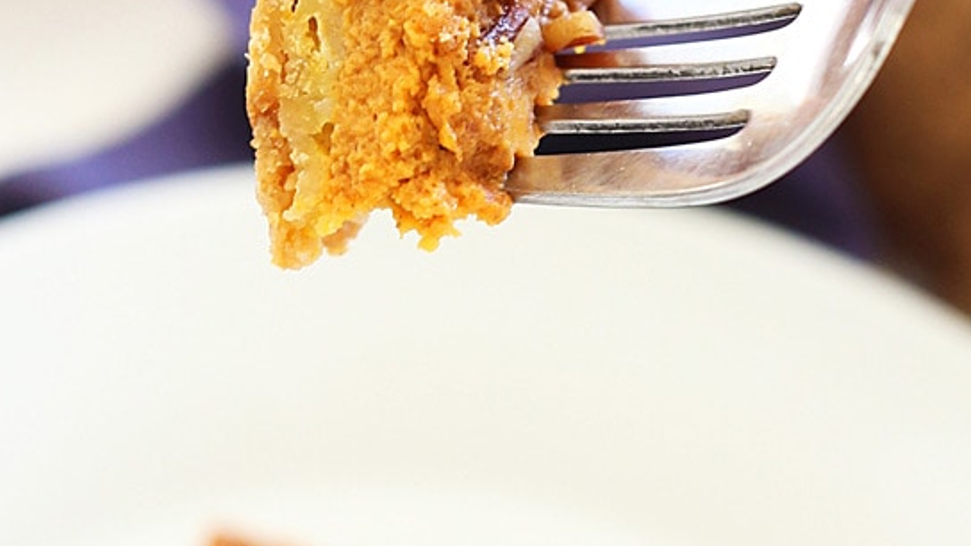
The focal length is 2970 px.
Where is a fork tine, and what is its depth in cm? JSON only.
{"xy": [632, 175], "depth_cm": 28.5}
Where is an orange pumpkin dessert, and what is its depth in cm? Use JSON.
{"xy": [404, 47], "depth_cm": 27.8}
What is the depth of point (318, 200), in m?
0.279
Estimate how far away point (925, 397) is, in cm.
35.2
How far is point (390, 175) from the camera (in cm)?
27.9
